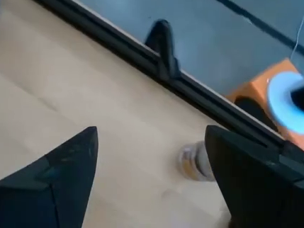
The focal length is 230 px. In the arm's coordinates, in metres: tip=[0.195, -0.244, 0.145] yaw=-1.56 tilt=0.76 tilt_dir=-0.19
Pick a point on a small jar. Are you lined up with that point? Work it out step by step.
Small jar: pixel (195, 161)
Spot straight below the gripper: (111, 169)
Offset right in the image ≈ 0.083 m
Offset up in the image ≈ 0.007 m
Image right, in the arm's axes = (cos(yaw), sin(yaw)) = (cos(-1.56), sin(-1.56)) = (0.011, -1.000)
Image up, in the arm's axes = (-sin(yaw), cos(yaw)) = (1.000, 0.011)
Move = offset right × image right + offset up × image up = 0.083 × (0.011, -1.000) + 0.007 × (1.000, 0.011) = (0.008, -0.083) m
Target = tip + move = (0.195, -0.244) + (0.008, -0.083) = (0.203, -0.327) m
Distance to move = √(0.008² + (-0.083)²) = 0.083 m
Lined up (within 0.02 m)? 0.083 ≥ 0.02, so no
